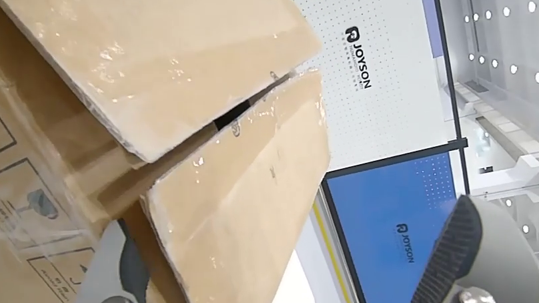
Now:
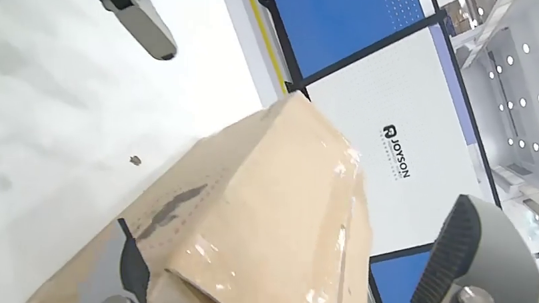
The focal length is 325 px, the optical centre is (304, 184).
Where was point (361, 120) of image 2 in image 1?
[321, 19]
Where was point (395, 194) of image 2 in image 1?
[356, 105]
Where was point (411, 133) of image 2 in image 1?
[376, 38]
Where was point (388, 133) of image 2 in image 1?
[350, 36]
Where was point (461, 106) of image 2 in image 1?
[432, 13]
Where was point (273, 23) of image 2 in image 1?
out of view
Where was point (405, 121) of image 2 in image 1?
[369, 23]
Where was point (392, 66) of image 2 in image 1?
out of view
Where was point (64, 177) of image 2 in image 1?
out of view
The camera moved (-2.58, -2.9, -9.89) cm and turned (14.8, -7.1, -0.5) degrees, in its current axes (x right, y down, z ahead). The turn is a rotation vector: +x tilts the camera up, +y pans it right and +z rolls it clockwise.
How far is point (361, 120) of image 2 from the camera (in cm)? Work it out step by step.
In image 1: (321, 19)
Lens distortion: small
With the camera's turn undone = (321, 19) rotated by (-14.8, 7.1, 0.5) degrees = (360, 113)
Shift in y = 113 − 120 = -7 px, too small to triangulate
Depth by eye ≈ 249.9 cm
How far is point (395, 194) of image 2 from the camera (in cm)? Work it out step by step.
In image 1: (356, 105)
Lens distortion: small
With the camera's turn undone = (356, 105) rotated by (-14.8, 7.1, 0.5) degrees = (397, 190)
Shift in y = 190 − 194 = -4 px, too small to triangulate
Depth by eye ≈ 253.9 cm
